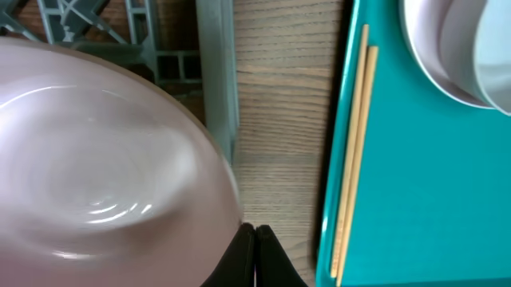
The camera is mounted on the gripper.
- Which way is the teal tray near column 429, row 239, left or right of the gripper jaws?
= right
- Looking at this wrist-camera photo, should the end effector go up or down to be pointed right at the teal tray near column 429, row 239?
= down
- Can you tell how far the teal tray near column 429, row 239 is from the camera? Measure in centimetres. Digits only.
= 27.2
